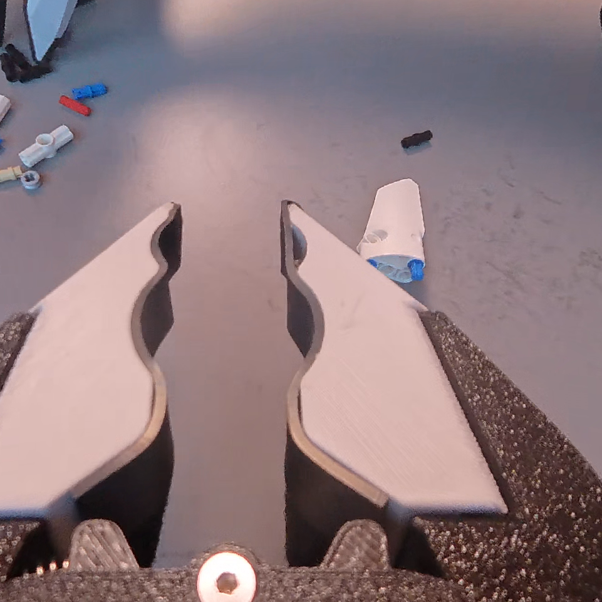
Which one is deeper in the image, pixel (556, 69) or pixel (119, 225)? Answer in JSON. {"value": "pixel (556, 69)"}
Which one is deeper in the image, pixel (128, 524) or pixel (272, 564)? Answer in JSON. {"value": "pixel (272, 564)"}
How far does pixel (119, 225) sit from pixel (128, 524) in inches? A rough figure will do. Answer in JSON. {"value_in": 6}
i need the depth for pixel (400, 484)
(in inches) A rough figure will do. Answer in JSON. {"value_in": 3}
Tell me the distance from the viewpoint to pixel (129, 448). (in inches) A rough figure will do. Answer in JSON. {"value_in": 3}
